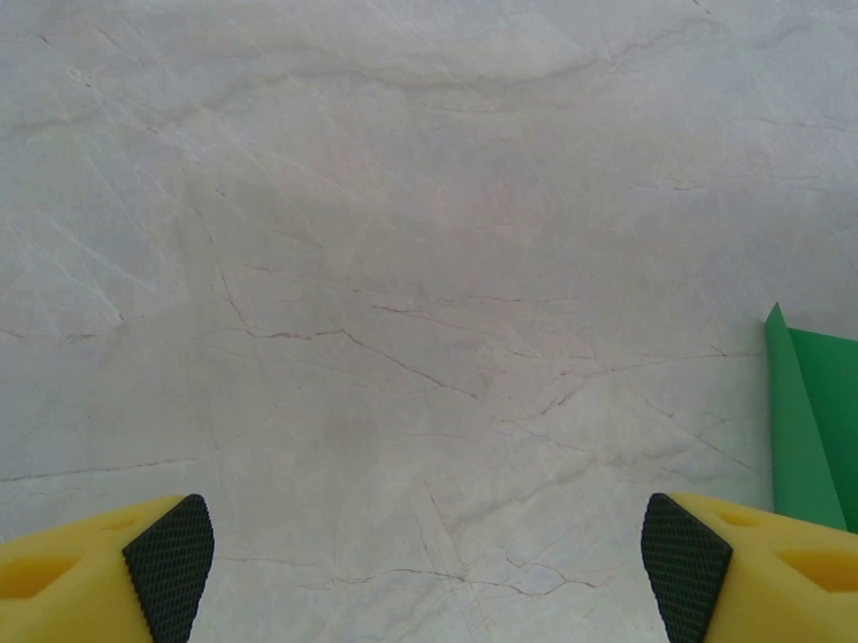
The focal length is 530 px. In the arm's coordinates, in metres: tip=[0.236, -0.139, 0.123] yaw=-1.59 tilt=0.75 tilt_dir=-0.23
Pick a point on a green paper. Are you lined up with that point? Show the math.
Green paper: at (806, 492)
Going straight down, the gripper lands at: (368, 495)
Error right in the image ≈ 0.166 m
Error up in the image ≈ -0.001 m
Image right, in the arm's axes = (cos(yaw), sin(yaw)) = (cos(-1.59), sin(-1.59)) = (-0.019, -1.000)
Image up, in the arm's axes = (-sin(yaw), cos(yaw)) = (1.000, -0.019)
Move = error right * image right + error up * image up = 0.166 * (-0.019, -1.000) + (-0.001) * (1.000, -0.019) = (-0.004, -0.166) m
Goal = tip + move = (0.236, -0.139) + (-0.004, -0.166) = (0.232, -0.305) m
Length of the move = sqrt((-0.004)^2 + (-0.166)^2) = 0.166 m
Lined up (within 0.02 m)? 0.166 >= 0.02, so no
